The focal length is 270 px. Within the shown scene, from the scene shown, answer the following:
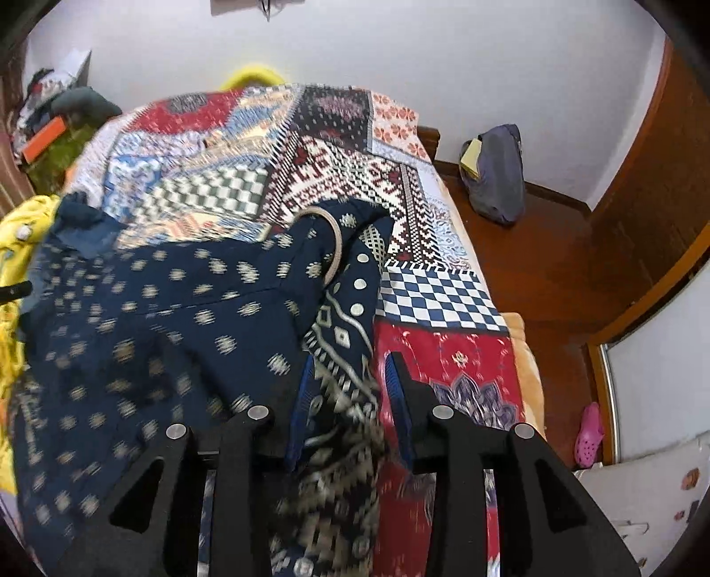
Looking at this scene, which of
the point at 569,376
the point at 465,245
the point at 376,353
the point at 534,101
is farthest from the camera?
the point at 534,101

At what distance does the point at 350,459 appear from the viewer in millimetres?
144

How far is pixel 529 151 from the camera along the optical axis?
1.10 metres

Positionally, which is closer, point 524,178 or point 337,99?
point 337,99

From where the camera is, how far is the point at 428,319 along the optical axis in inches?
9.33

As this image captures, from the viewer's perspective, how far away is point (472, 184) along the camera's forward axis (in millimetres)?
1106

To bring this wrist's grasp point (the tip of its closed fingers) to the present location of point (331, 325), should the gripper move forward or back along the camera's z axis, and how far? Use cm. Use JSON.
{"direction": "forward", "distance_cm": 3.9}

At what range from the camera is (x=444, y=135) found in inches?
44.55

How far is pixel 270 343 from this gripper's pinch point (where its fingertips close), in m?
0.05

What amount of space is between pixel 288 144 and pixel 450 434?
1.319 feet

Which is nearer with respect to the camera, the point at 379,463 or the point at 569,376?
the point at 379,463

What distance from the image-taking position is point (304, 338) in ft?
0.56

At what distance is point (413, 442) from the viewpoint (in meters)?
0.07

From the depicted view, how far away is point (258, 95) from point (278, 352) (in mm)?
574

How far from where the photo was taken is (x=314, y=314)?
0.574 ft

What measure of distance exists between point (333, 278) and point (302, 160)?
25.7cm

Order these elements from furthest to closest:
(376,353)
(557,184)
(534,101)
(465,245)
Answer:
1. (557,184)
2. (534,101)
3. (465,245)
4. (376,353)

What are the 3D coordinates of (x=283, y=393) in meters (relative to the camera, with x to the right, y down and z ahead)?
(-0.021, 0.033, 0.085)

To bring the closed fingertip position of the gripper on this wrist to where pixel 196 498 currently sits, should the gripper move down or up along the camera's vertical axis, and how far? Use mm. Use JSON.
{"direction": "down", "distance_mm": 21}

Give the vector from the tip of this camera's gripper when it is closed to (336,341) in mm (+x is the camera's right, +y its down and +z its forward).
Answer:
(-7, -8, 33)

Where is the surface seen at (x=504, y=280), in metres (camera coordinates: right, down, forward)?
(0.617, -0.051, 0.941)

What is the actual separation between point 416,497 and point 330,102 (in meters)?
0.57

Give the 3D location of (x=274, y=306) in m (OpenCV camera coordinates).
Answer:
(-0.045, 0.008, 0.166)

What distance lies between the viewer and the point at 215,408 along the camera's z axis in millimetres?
127

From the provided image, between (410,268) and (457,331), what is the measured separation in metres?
0.10

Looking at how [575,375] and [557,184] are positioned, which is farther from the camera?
[557,184]

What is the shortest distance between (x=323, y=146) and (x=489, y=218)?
1.01 m
